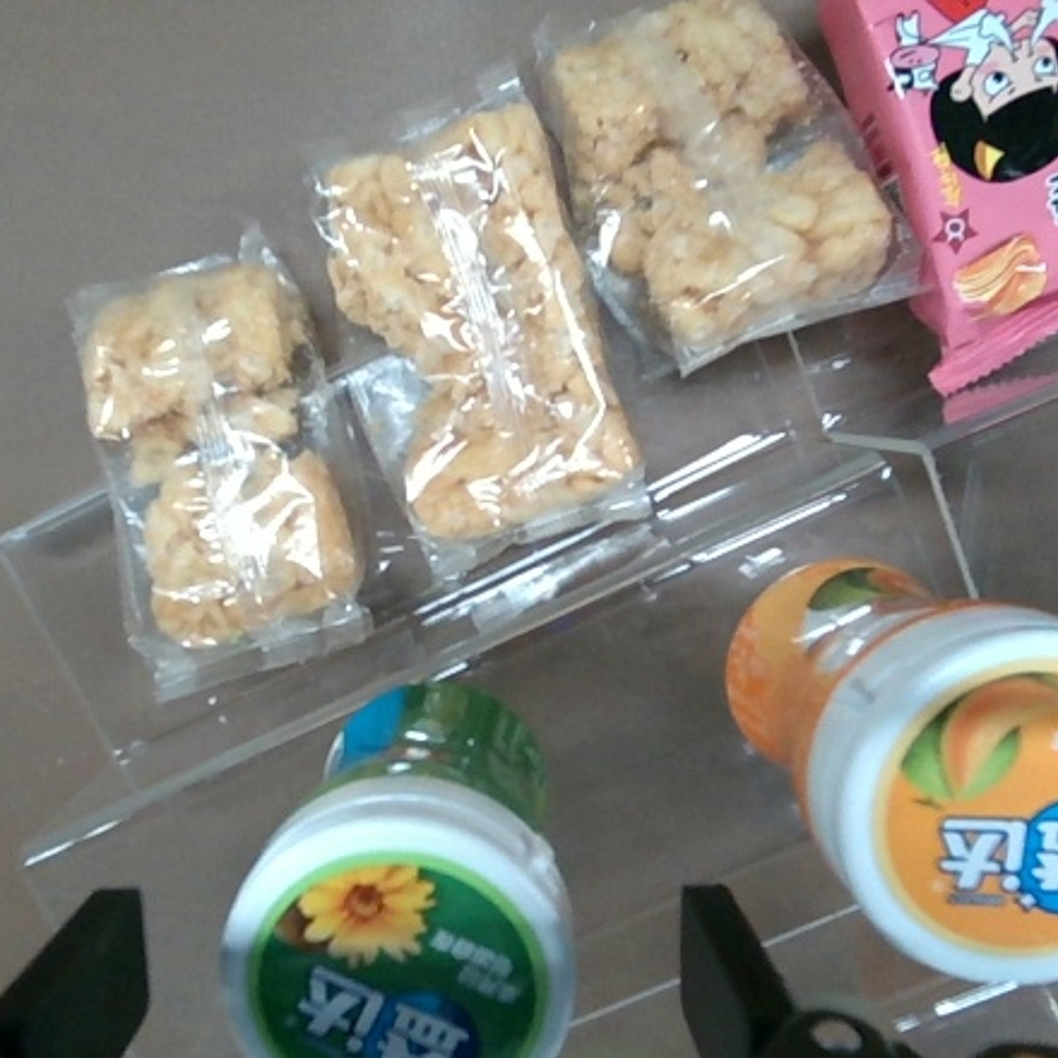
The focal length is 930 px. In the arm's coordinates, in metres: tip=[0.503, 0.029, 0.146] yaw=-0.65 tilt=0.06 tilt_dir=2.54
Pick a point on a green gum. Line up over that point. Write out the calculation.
Green gum: pixel (400, 950)
Where the gripper would land: (421, 896)
Gap right in the image: about -0.001 m
Gap up in the image: about -0.001 m
Image right, in the arm's axes = (cos(yaw), sin(yaw)) = (cos(-0.65), sin(-0.65)) = (0.796, -0.605)
Image up, in the arm's axes = (-sin(yaw), cos(yaw)) = (0.605, 0.796)
Move = gap right * image right + gap up * image up = -0.001 * (0.796, -0.605) + (-0.001) * (0.605, 0.796) = (-0.001, 0.000) m
New position = tip + move = (0.503, 0.029) + (-0.001, 0.000) = (0.502, 0.029) m
Length of the move = sqrt((-0.001)^2 + 0.000^2) = 0.001 m
Lined up before the move (within 0.02 m)? 0.001 < 0.02, so yes
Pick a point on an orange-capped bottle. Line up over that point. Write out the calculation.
Orange-capped bottle: pixel (975, 758)
Where the gripper would land: (421, 896)
Gap right in the image: about 0.082 m
Gap up in the image: about 0.028 m
Image right, in the arm's axes = (cos(yaw), sin(yaw)) = (cos(-0.65), sin(-0.65)) = (0.796, -0.605)
Image up, in the arm's axes = (-sin(yaw), cos(yaw)) = (0.605, 0.796)
Move = gap right * image right + gap up * image up = 0.082 * (0.796, -0.605) + 0.028 * (0.605, 0.796) = (0.082, -0.027) m
New position = tip + move = (0.503, 0.029) + (0.082, -0.027) = (0.585, 0.002) m
Length of the move = sqrt(0.082^2 + (-0.027)^2) = 0.086 m
Lined up before the move (within 0.02 m)? 0.086 >= 0.02, so no
